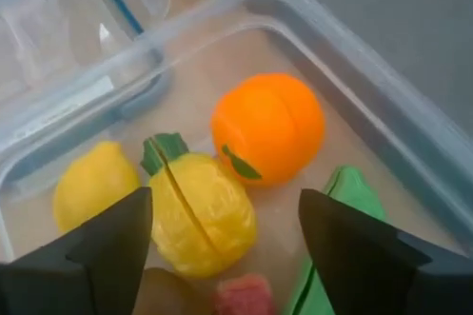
(1) how far do my fingers have to go to hit the green leaf at (242, 166), each way
Solution: Travel 1.1 cm to the right, 0.3 cm up and 3.4 cm forward.
(2) how far is the hand from the lemon at (93, 183) at the finger tips
Solution: About 6.5 cm from the lemon at (93, 183).
